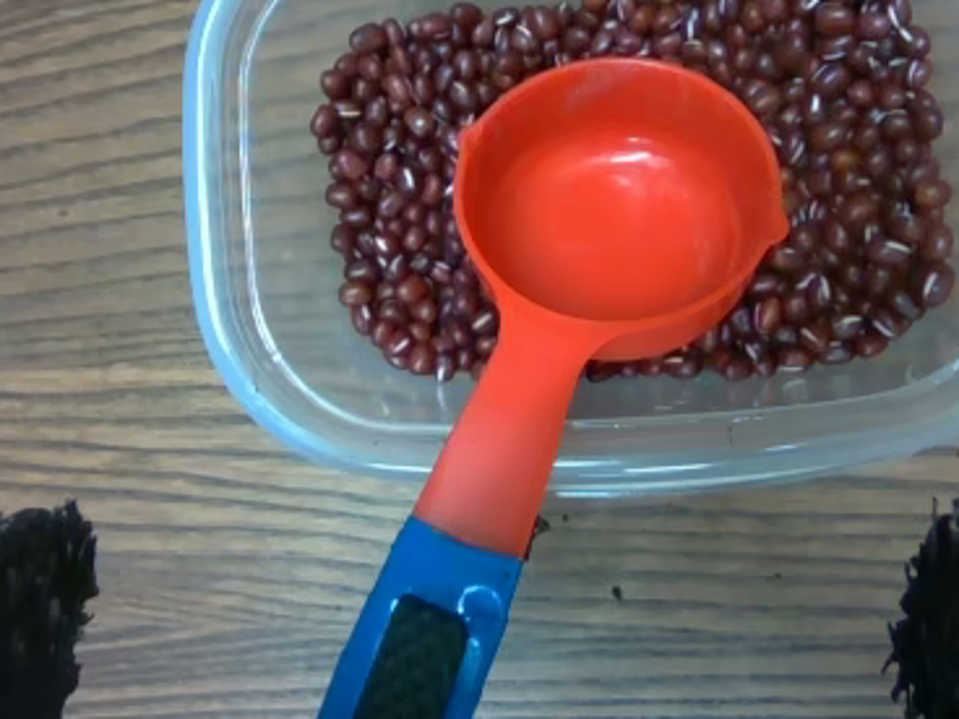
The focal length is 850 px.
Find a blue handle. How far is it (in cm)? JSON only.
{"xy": [444, 590], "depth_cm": 13.3}
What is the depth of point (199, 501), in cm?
23.4
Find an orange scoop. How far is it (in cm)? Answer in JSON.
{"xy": [616, 201], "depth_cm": 18.3}
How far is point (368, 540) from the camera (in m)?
0.226
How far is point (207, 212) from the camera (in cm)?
16.0
